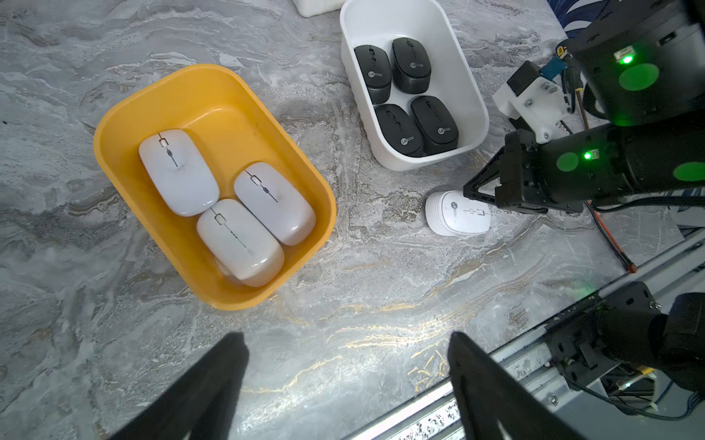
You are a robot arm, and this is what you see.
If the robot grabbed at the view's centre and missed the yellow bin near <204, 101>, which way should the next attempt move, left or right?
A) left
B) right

A

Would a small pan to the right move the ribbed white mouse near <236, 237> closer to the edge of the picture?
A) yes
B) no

A

